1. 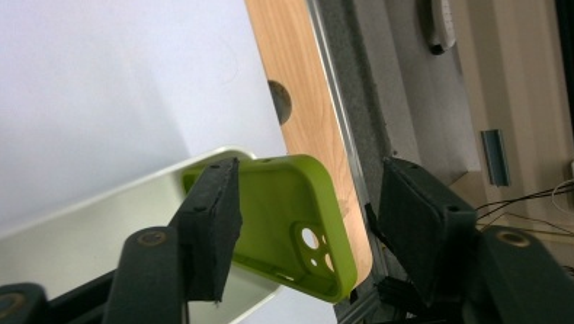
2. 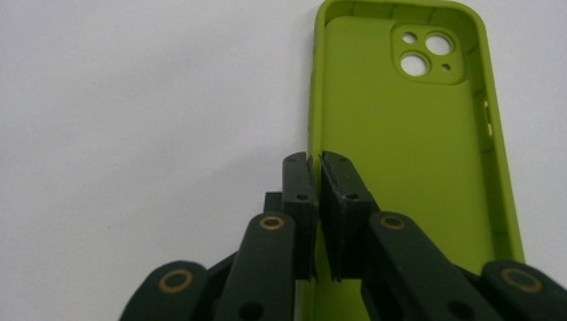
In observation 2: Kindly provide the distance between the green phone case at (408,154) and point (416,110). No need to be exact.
20 millimeters.
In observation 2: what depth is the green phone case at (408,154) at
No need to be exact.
109 millimeters.
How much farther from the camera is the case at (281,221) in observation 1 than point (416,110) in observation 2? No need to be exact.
62 millimeters.
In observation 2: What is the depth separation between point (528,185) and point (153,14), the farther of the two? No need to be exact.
25 millimeters.
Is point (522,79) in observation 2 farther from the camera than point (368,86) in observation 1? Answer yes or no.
No.
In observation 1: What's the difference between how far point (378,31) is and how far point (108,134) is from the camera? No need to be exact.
1168 millimeters.
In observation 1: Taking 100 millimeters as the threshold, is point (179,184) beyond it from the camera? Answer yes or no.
Yes.
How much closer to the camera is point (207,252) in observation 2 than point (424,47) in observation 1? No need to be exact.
1496 millimeters.
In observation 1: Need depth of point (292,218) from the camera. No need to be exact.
169 millimeters.
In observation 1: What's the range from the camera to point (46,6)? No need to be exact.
209 millimeters.
